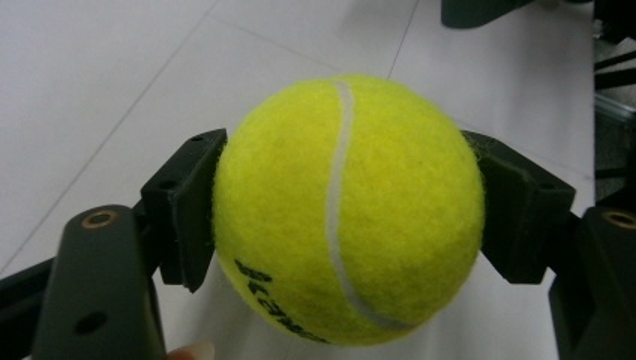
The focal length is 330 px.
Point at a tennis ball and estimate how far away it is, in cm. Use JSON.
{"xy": [350, 191], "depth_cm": 6.3}
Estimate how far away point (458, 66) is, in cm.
17.2
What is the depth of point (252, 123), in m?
0.075
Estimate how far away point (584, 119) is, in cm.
17.2
